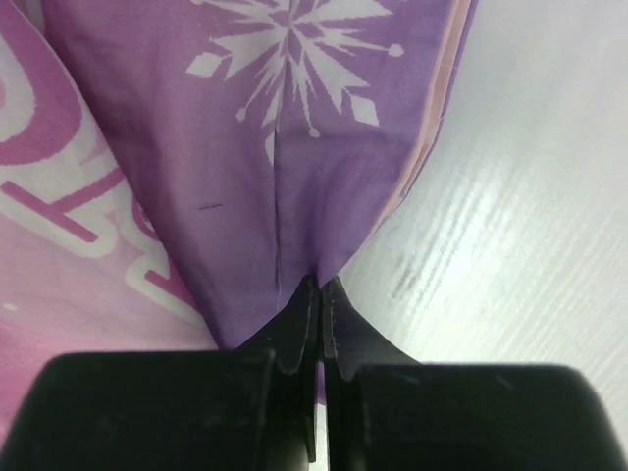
The spot at pixel [392, 103] or the spot at pixel [608, 248], which one's closer?
Answer:
spot at pixel [392, 103]
If I'm looking through this camera, how far away is the purple cloth seen at [294, 128]? [cm] Just the number.
Answer:
12.2
Tell me how far it is between the purple cloth seen at [294, 128] and the spot at pixel [141, 340]. [cm] Just the number.
Answer:
8.6
Can you tell how far the spot at pixel [320, 209] is from the camera? [cm] Just the number.
Answer:
13.2
From where the camera is, is the spot at pixel [235, 266] the more distant one compared to the spot at pixel [425, 108]? Return a boolean.
Answer:
True
